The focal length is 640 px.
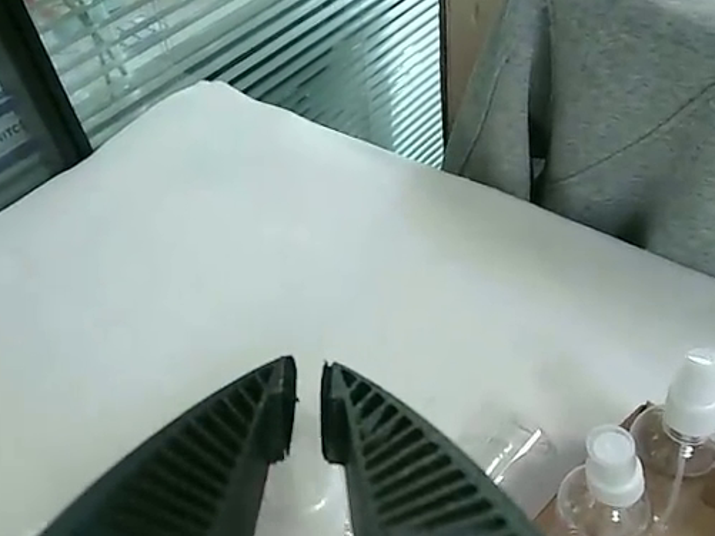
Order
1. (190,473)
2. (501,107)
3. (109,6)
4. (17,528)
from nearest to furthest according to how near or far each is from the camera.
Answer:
(190,473), (17,528), (501,107), (109,6)

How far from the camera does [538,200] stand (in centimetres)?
56.9

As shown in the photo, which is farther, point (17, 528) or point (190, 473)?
point (17, 528)

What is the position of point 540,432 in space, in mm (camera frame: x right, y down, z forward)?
(117, 106, 415)

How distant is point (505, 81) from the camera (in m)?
0.51

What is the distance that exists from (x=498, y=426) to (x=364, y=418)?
1.091ft

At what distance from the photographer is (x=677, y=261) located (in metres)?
0.50

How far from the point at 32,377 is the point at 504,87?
43.0 centimetres

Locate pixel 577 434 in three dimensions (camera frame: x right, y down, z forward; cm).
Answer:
(13.9, 10.5, 41.1)

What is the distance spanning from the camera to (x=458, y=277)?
0.51 meters

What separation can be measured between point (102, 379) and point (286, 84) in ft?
2.11

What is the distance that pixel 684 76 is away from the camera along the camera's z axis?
16.04 inches

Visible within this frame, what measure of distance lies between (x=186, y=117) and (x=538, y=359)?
1.522 feet

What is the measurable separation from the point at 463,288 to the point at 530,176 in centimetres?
13.1

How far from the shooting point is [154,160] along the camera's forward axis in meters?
0.66

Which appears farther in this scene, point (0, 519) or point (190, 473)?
point (0, 519)

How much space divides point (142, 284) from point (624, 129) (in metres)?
0.40

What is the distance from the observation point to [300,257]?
54.2 cm

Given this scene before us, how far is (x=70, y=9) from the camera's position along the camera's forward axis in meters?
0.69

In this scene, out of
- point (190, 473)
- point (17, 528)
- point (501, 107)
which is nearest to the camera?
point (190, 473)

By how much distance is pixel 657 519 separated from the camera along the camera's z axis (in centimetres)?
35.8

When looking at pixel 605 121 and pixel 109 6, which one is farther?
pixel 109 6

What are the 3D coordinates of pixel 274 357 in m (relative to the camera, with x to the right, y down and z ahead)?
(-0.062, 0.067, 0.479)
